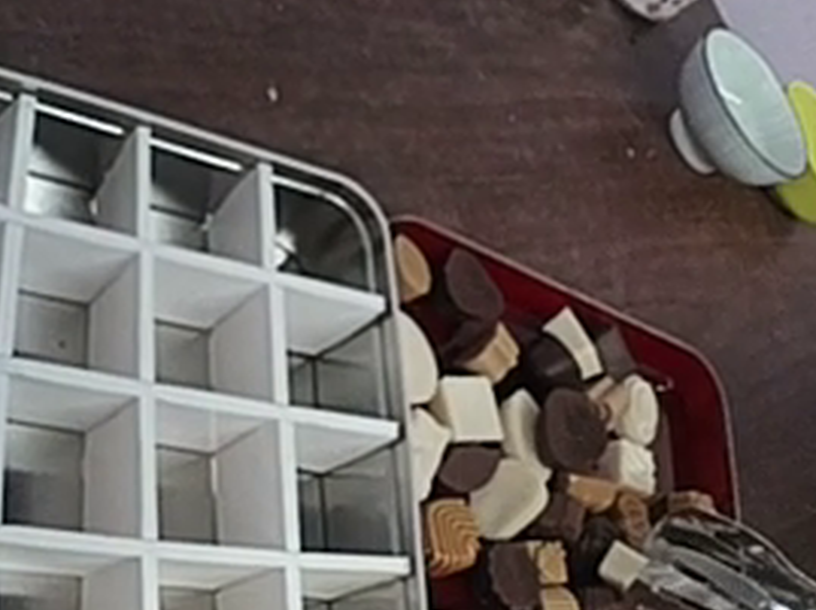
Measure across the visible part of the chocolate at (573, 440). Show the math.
Physical size ~ 3.4 cm
Endpoints: (573, 389), (573, 471)
Size in pixels = 471 - 389 = 82 px
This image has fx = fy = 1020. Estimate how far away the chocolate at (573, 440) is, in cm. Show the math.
Distance from the camera = focal length * physical size / size in pixels = 1020 * 3.4 / 82 = 42.3 cm
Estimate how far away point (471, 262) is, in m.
0.440
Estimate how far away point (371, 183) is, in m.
0.456
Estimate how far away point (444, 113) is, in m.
0.513
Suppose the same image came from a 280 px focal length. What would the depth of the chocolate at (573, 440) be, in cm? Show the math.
Distance from the camera = focal length * physical size / size in pixels = 280 * 3.4 / 82 = 11.6 cm
